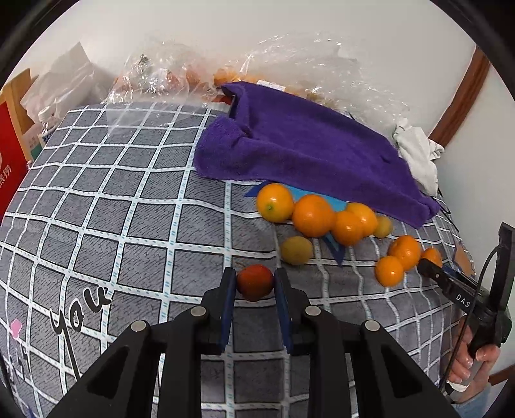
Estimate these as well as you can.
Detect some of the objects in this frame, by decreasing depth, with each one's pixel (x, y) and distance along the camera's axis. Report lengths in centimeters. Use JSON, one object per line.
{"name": "clear plastic bag", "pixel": [317, 68], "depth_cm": 33.1}
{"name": "orange fruit", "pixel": [254, 79], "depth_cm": 32.0}
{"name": "orange fruit", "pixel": [223, 76], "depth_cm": 31.9}
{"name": "purple towel", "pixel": [272, 134], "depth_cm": 25.2}
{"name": "orange fruit", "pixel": [193, 78], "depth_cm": 24.6}
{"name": "orange fruit", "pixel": [173, 83], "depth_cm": 23.4}
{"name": "clear plastic bag", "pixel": [170, 73], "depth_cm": 22.9}
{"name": "orange fruit", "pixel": [366, 216], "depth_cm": 18.3}
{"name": "orange fruit", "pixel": [347, 230], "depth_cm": 16.9}
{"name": "orange fruit", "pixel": [405, 248], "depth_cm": 16.5}
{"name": "orange fruit", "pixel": [312, 215], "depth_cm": 16.3}
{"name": "orange fruit", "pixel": [275, 203], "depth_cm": 15.7}
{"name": "orange fruit", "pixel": [389, 271], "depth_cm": 15.7}
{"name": "orange fruit", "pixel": [254, 282], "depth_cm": 11.0}

